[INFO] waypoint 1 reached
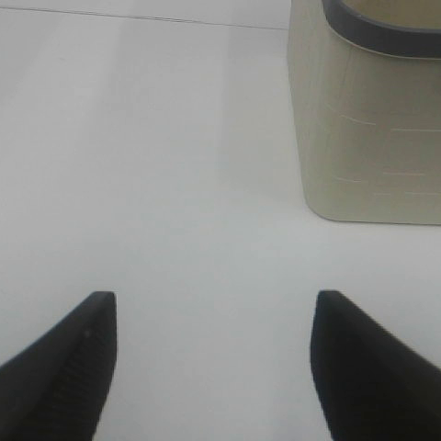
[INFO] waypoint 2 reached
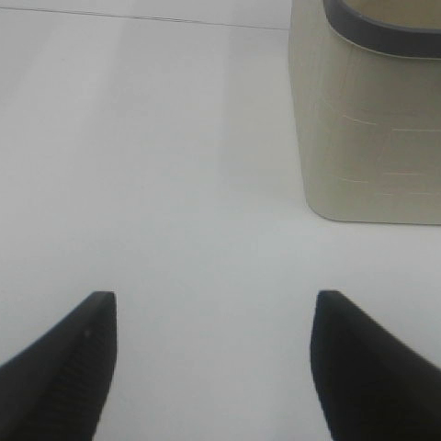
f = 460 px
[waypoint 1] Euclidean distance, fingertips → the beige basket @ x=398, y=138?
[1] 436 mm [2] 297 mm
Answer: [2]
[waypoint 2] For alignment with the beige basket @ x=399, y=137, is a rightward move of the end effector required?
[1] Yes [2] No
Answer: [1]
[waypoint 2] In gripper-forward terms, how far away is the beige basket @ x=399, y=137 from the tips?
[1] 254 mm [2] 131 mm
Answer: [1]
